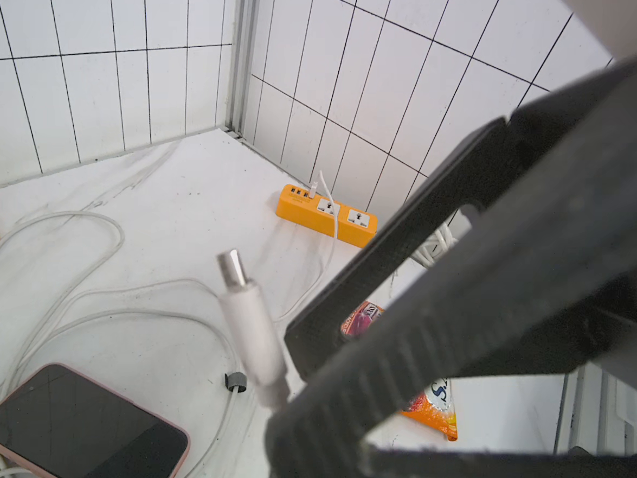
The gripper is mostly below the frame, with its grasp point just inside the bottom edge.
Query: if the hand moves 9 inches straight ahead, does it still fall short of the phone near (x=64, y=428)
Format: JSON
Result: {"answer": false}
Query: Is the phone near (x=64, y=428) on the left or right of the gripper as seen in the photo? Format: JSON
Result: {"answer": "left"}
